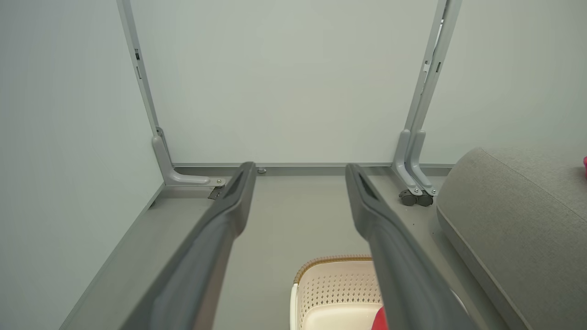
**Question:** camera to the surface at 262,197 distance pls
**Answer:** around 0.867 m

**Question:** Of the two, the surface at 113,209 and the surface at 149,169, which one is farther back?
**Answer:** the surface at 149,169

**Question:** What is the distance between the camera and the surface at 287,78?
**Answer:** around 0.761 m

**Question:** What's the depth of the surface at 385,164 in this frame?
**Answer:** around 0.974 m

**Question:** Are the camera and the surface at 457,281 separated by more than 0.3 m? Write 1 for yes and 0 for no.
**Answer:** 1

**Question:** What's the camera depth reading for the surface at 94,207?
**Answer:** around 0.480 m

